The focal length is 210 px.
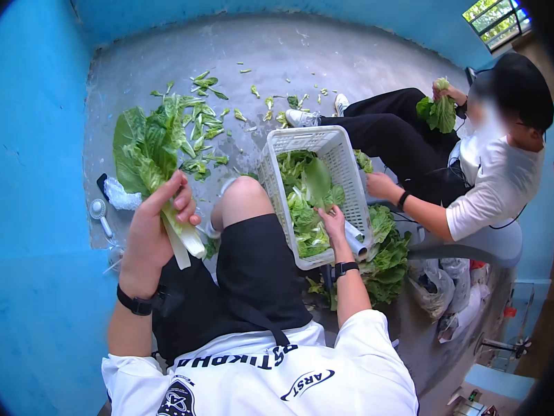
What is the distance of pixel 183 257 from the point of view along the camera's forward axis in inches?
10.42

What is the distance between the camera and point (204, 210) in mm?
943

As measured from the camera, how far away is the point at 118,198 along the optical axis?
781 mm

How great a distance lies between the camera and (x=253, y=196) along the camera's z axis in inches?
17.11

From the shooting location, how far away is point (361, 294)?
1.447 ft

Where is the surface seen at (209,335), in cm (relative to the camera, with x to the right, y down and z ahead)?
(-14.0, 27.3, 38.1)

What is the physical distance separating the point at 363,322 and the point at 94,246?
3.645ft

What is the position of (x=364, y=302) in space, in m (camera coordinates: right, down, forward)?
(0.204, 0.215, 0.423)

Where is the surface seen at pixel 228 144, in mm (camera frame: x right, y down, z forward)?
(-238, -319, 1010)

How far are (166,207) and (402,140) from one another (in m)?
0.82

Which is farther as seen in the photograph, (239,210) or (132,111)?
(239,210)

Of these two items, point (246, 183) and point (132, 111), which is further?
point (246, 183)

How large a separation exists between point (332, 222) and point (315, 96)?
931 millimetres

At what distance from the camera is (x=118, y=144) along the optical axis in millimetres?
247

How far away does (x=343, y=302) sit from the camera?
0.45 m

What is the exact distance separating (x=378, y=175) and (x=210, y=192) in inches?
28.74

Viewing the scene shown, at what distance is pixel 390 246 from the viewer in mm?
815

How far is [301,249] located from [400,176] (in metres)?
0.53

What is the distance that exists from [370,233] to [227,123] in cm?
86.2

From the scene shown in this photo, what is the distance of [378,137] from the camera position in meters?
0.76
